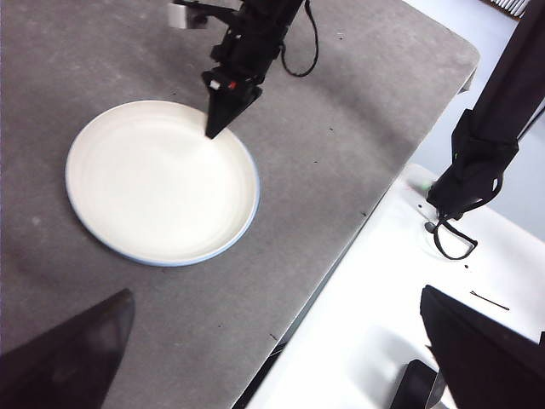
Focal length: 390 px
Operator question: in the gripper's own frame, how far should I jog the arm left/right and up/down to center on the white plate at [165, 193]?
14.2 cm to the left / 8.5 cm down
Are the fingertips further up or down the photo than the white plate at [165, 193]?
down
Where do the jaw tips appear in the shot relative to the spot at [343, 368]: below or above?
above
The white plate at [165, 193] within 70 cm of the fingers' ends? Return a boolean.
true
